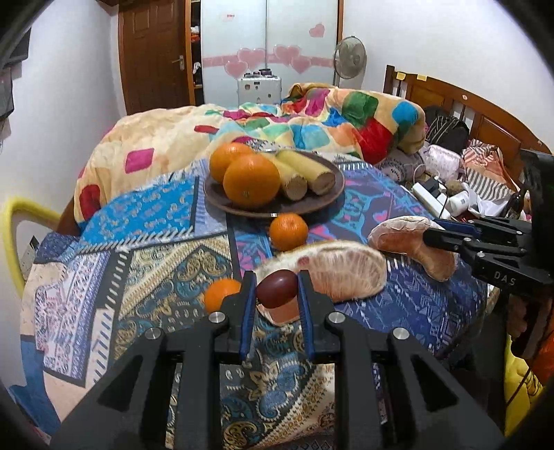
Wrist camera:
Give the pixel coordinates of the rumpled colourful blanket. It may not be in the frame, in which case answer "null". (x=312, y=121)
What's the length of the vector from the surface at (x=343, y=252) to the surface at (x=455, y=263)? Reply in plain English. I'd say 12 centimeters.
What's the distance to the surface at (x=322, y=252) from the camera position? Reply in plain English. It's about 16 centimeters away.
At which pixel can you see the small dark red fruit, and how far away, in centimeters? It may not be in the frame, in which case answer "null". (x=277, y=287), 11 centimeters
